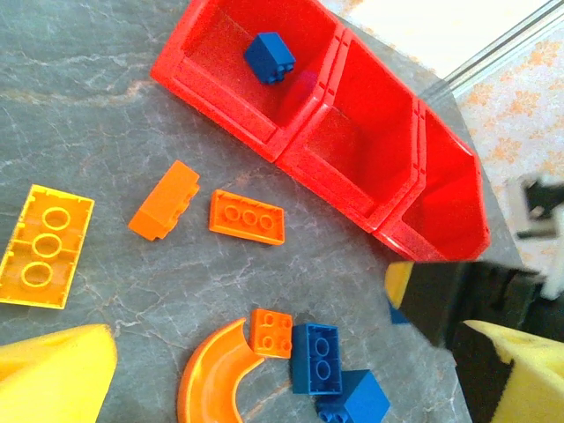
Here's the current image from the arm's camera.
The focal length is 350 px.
If the photo were read like a map with north at the top, which of the orange arch or the blue block at pixel (x=270, y=61) would be further south?
The orange arch

A rangefinder aimed at the blue block at pixel (x=270, y=61) accidentally measured the orange arch instead. Is the resulting reading for the blue block at pixel (x=270, y=61) too high or too low?
Too low

If this photo were mirrored top-to-bottom, would the blue block at pixel (x=270, y=61) appear on the left or right of the small blue brick at pixel (x=363, y=403)?
Left

If the two objects switched spots, which would shift right in the camera's view, the orange arch or the small blue brick at pixel (x=363, y=403)?
The orange arch

